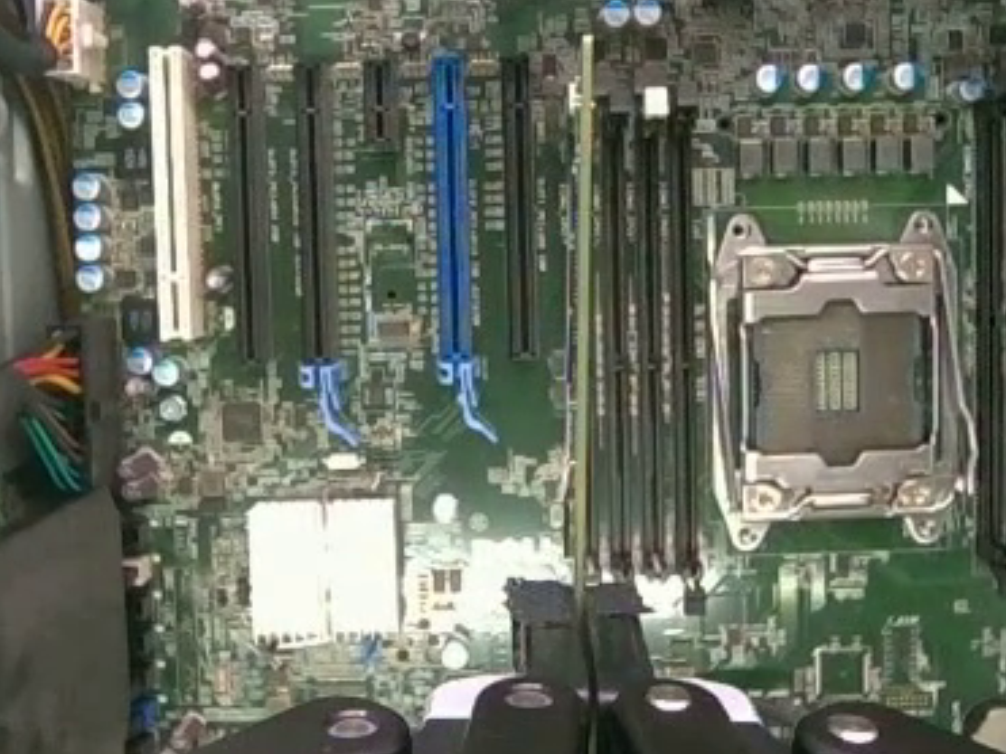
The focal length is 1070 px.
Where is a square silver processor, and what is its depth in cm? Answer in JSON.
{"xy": [839, 394], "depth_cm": 32.6}
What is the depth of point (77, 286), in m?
0.323
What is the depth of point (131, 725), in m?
0.325
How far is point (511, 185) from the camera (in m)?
0.318
